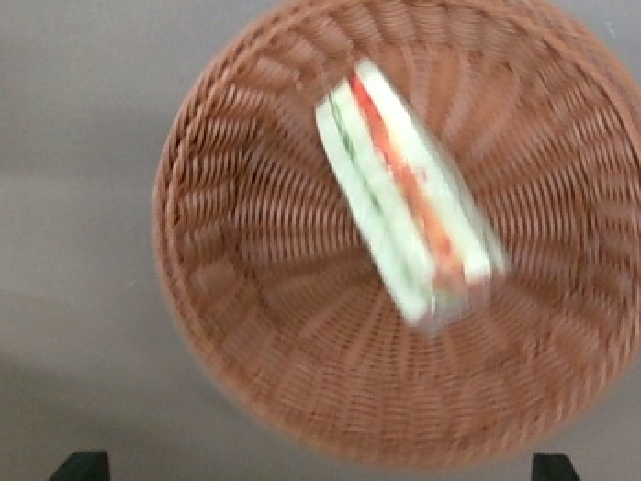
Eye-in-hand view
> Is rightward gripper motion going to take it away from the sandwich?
no
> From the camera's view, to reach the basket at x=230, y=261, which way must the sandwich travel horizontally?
left
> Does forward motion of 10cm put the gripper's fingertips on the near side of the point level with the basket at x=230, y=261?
yes
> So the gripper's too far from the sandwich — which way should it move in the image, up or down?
up
